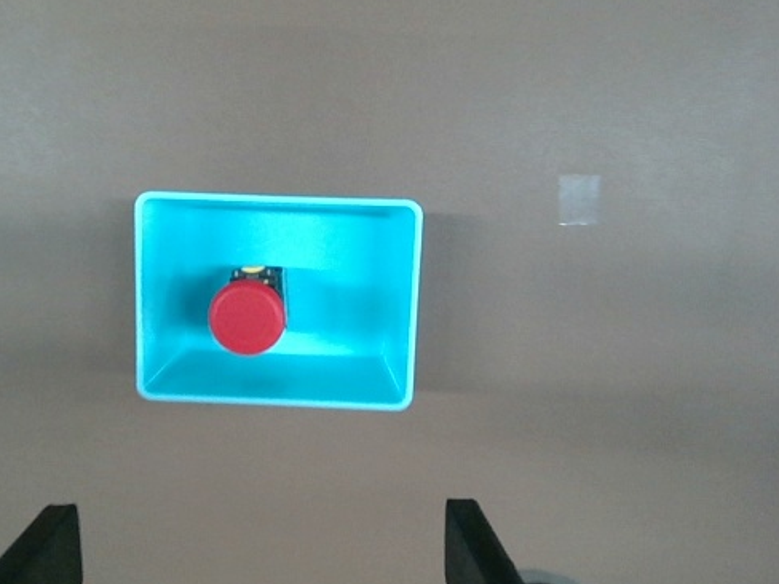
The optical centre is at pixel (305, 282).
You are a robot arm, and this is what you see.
### Where does the red button lie, in centimeters, relative to the point between the gripper's closed fingertips? Use camera axes x right, y down, z forward.
(-2.0, -4.5, 14.4)

